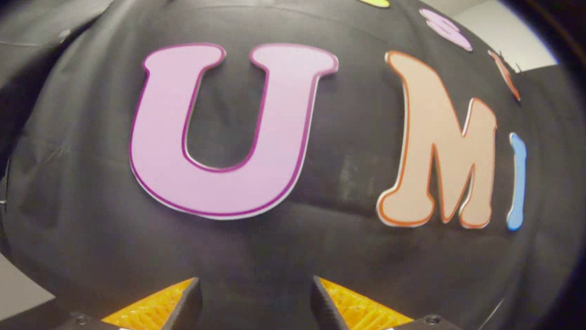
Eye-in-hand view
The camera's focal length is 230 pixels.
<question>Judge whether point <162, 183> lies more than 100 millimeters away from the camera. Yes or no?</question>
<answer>Yes.</answer>
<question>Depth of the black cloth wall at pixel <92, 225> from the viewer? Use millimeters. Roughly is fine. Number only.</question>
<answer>271</answer>
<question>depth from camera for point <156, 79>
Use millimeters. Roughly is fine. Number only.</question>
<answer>315</answer>
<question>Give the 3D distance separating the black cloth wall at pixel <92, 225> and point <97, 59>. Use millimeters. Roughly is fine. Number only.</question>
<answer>403</answer>
